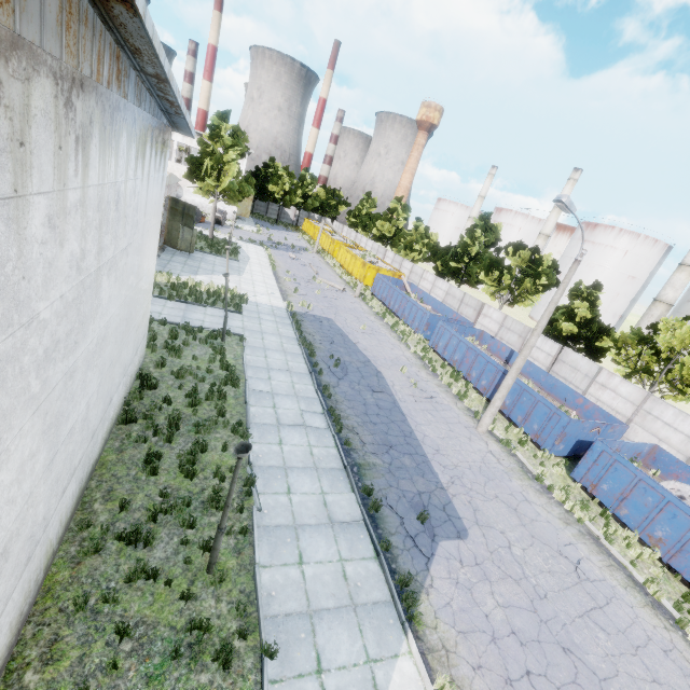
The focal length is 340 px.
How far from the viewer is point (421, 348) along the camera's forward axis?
24344 mm

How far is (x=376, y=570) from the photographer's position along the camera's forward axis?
27.6 ft

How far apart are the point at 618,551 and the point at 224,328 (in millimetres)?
17602

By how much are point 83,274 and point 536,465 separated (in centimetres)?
1747

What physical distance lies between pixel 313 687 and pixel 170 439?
21.9 feet

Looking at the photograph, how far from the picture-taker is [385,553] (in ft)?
29.3

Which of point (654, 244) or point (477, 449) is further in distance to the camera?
point (654, 244)

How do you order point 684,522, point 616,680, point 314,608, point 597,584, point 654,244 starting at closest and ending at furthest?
point 314,608 → point 616,680 → point 597,584 → point 684,522 → point 654,244

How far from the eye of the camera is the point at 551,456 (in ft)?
53.4

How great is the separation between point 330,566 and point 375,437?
19.0 feet

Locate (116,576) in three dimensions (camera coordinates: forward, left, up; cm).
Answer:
(659, 436, -442)

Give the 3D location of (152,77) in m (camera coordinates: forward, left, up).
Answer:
(5.95, 3.32, 4.62)

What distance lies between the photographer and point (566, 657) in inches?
314

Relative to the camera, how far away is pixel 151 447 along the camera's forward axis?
9562 mm

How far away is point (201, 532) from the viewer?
25.9 feet

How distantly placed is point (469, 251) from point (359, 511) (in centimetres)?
3401

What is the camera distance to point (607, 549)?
1188 centimetres

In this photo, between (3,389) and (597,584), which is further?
(597,584)

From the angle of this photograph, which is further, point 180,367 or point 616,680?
point 180,367

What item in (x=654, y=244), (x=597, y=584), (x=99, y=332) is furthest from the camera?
(x=654, y=244)

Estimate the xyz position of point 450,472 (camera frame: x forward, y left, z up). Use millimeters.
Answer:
(12930, -3940, -4788)

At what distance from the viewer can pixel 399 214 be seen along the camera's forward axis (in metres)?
55.2

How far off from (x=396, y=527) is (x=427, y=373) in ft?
41.4
